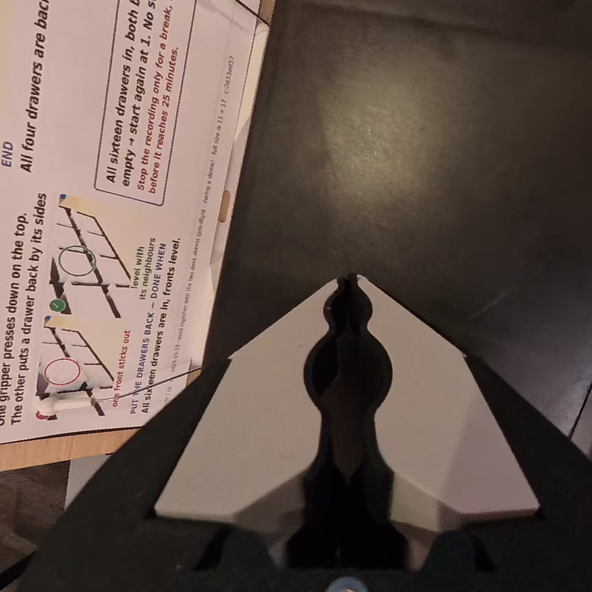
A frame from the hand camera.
Looking through the camera, the spot at pixel (429,112) is about 0.138 meters away.
Between the spot at pixel (21,35) and the spot at pixel (280,396), the one closer to the camera is the spot at pixel (280,396).
The spot at pixel (253,175) sits 0.167 meters from the camera.
Along the camera's viewing axis, the spot at pixel (189,476) is 0.071 meters out.
